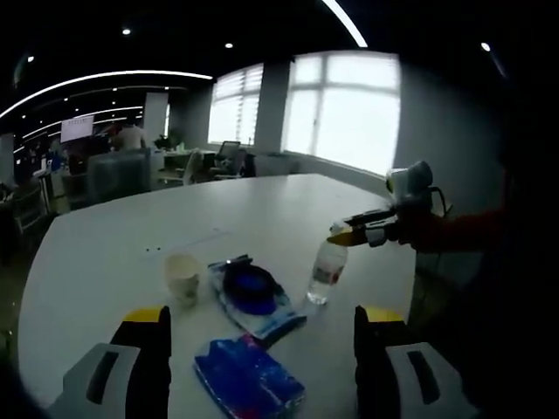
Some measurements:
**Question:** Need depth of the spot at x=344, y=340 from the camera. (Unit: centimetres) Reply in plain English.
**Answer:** Estimated at 26 cm.

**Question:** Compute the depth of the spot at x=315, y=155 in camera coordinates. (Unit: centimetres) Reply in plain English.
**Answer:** Maybe 251 cm.

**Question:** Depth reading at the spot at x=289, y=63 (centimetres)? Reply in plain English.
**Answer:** It's roughly 222 cm from the lens.

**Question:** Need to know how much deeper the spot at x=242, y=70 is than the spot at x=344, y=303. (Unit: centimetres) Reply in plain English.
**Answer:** Roughly 264 cm farther from the camera.

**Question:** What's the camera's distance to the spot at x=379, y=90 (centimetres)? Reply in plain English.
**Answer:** It's about 156 cm away.

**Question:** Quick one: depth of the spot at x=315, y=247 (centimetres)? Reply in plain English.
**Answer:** Estimated at 54 cm.

